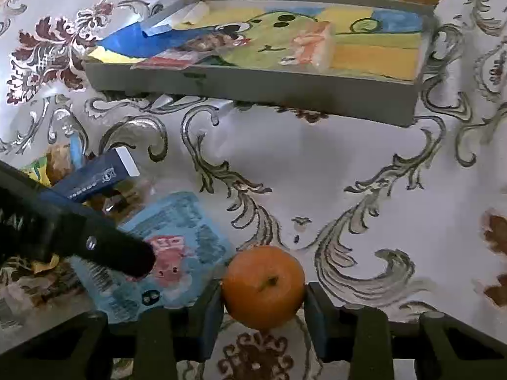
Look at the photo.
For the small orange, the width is 3.0 centimetres.
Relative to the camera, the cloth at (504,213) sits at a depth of 17.9 centimetres.
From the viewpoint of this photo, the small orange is 13.0 centimetres away.
